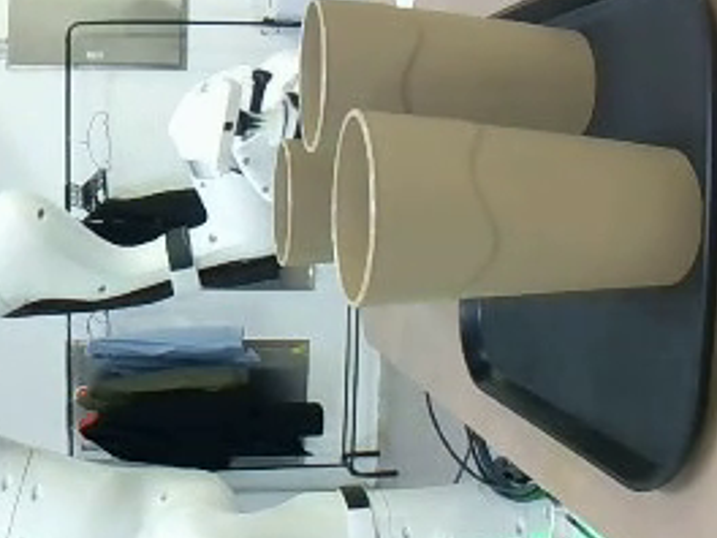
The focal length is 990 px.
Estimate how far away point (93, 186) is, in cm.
405.2
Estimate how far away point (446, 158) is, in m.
0.391
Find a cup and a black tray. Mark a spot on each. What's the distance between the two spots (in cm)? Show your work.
Cup: pixel (449, 207), depth: about 38.9 cm
Black tray: pixel (607, 370), depth: about 50.8 cm
Offset in the image plane: about 13.5 cm
Depth offset = 50.8 - 38.9 = 11.9 cm
Total distance = sqrt(offset in the image plane^2 + depth offset^2) = sqrt(13.5^2 + 11.9^2) = 18.0 cm
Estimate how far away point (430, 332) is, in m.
0.855
